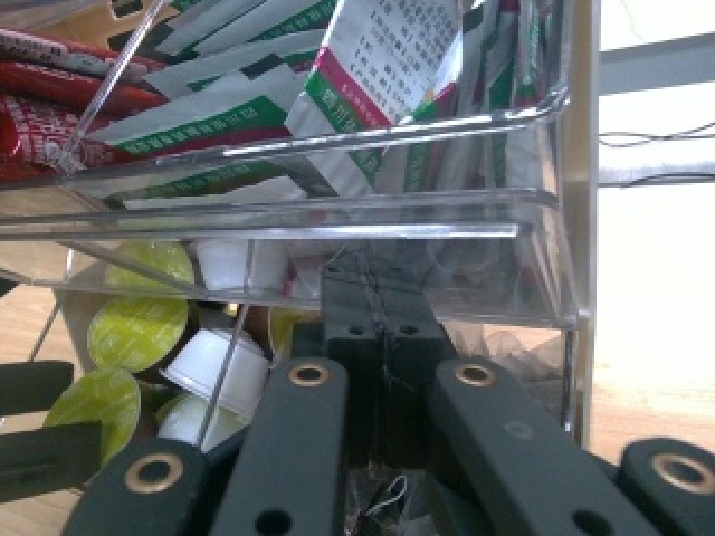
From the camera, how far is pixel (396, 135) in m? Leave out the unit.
0.087
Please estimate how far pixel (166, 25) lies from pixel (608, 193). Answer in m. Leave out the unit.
0.389
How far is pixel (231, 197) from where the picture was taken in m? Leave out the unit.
0.126
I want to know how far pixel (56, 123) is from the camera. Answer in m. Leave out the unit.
0.137
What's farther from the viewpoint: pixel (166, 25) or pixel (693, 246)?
pixel (693, 246)
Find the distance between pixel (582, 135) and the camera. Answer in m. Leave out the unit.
0.124
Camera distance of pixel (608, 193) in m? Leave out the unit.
0.432
